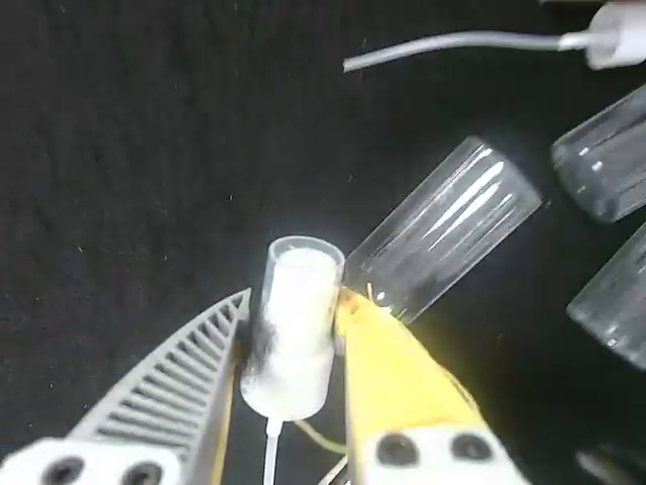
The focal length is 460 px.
1. Quick one: depth of pixel (150, 268), in m?
0.267 m
2. Ranking pixel (228, 88) and pixel (22, 302) by distance from the camera, which comes out farther?
Pixel (22, 302)
3. i need the depth for pixel (436, 184)
(in m)
0.226 m
4. Give me the direct distance from pixel (22, 302) to pixel (608, 360). (in m)
0.340 m
5. In this photo, does pixel (608, 360) lie less than 0.46 m from the point the shot was taken from?
Yes
6. what is distance of pixel (401, 51) to the camera
(in m)
0.215 m
7. Quick one: depth of pixel (483, 296), in m?
0.237 m
